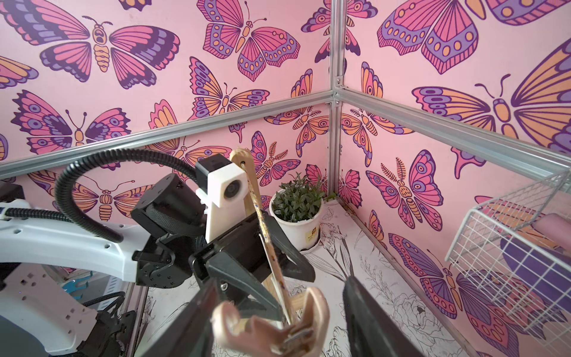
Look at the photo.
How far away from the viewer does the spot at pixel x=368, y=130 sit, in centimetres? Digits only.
59.0
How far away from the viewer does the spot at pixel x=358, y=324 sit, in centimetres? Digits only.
8.0
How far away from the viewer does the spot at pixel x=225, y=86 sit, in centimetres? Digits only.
56.9
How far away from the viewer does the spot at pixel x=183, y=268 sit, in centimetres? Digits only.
27.6
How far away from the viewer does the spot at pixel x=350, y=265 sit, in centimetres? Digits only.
60.0
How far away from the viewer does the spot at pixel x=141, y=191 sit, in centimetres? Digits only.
63.0
